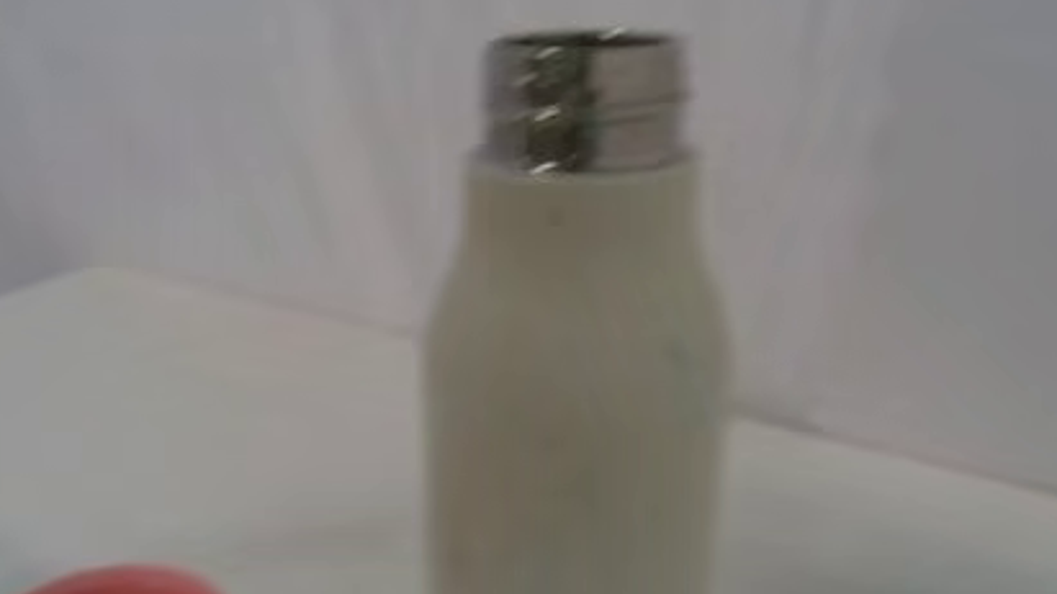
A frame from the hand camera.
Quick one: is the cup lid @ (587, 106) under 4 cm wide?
yes
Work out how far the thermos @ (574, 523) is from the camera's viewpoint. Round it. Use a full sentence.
The range from the camera to the thermos @ (574, 523) is 21 cm.
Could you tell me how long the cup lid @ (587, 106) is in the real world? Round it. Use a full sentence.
The true length of the cup lid @ (587, 106), not its pixel size, is 4 cm.
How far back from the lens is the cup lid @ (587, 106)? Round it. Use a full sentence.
Measured from the camera, the cup lid @ (587, 106) is 18 cm away.
